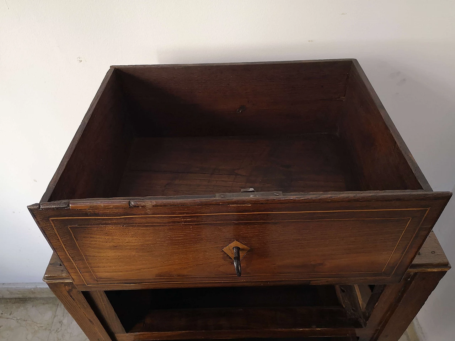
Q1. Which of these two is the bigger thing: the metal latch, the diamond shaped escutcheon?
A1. the metal latch

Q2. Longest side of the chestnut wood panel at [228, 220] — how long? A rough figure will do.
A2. 509 millimeters

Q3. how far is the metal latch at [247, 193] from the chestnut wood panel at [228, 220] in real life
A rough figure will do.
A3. 46 millimeters

